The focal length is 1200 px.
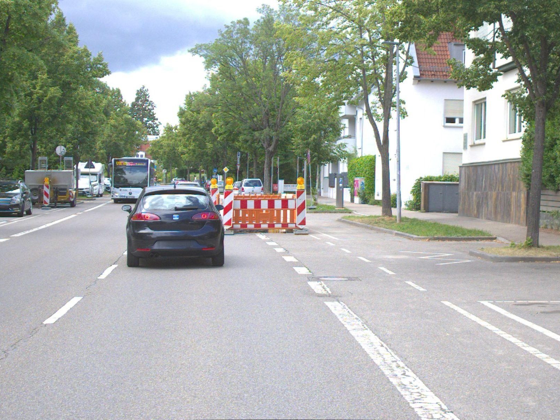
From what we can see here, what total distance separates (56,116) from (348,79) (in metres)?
34.7

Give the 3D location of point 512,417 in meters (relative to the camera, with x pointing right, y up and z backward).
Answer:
(1.53, -1.36, -7.93)

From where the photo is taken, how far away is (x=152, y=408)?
8049mm

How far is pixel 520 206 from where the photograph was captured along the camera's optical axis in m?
38.2

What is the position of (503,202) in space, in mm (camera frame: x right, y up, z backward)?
(7539, 259, -40442)

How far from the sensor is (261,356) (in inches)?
420

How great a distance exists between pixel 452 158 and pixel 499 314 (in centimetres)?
4741

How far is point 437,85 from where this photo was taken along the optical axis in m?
60.9

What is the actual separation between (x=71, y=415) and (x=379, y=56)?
36.0 meters

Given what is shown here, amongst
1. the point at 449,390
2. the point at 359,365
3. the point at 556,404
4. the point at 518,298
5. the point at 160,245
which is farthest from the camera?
the point at 160,245

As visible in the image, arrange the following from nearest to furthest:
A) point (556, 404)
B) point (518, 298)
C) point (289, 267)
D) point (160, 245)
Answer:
point (556, 404) → point (518, 298) → point (160, 245) → point (289, 267)

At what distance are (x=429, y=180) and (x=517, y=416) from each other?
166 feet

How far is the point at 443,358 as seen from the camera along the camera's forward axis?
1064 cm

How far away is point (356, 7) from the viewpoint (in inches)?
1690

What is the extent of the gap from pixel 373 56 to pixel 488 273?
23.4 meters

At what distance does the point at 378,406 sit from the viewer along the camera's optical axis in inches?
325

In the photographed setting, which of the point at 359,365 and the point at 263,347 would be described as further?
the point at 263,347

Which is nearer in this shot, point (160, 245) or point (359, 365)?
point (359, 365)

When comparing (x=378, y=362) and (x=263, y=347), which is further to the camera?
(x=263, y=347)

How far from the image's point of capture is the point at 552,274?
66.2ft

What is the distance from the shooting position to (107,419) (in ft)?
25.3

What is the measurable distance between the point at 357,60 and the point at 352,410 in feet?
110

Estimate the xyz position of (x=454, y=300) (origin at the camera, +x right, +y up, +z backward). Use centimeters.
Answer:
(228, -118, -1572)
